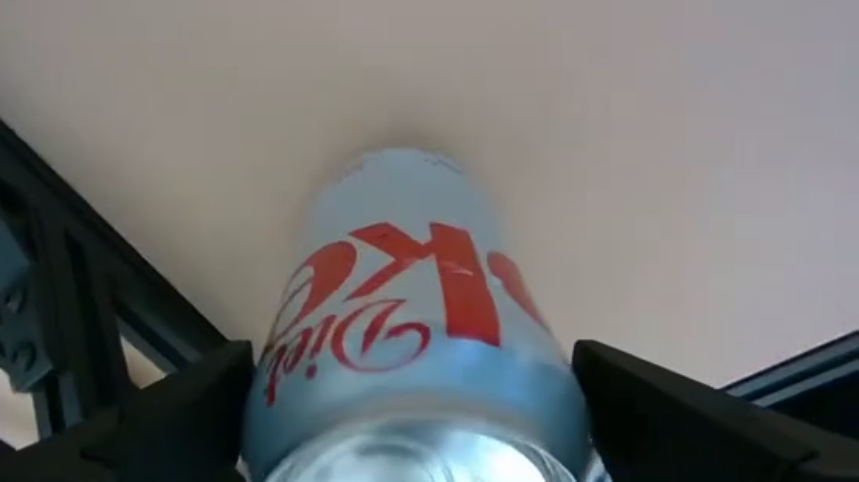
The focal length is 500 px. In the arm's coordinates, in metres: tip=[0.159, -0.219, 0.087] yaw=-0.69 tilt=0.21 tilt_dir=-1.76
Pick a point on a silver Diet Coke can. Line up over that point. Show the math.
Silver Diet Coke can: pixel (408, 364)
Where the gripper would land: (413, 363)
Gap right in the image ≈ -0.006 m
Gap up in the image ≈ 0.023 m
Image right, in the arm's axes = (cos(yaw), sin(yaw)) = (cos(-0.69), sin(-0.69)) = (0.771, -0.637)
Image up, in the arm's axes = (-sin(yaw), cos(yaw)) = (0.637, 0.771)
Move = gap right × image right + gap up × image up = -0.006 × (0.771, -0.637) + 0.023 × (0.637, 0.771) = (0.010, 0.022) m
Target = tip + move = (0.159, -0.219) + (0.010, 0.022) = (0.169, -0.197) m
Length of the move = √(0.010² + 0.022²) = 0.024 m
Lined up before the move (within 0.02 m)? 0.024 ≥ 0.02, so no
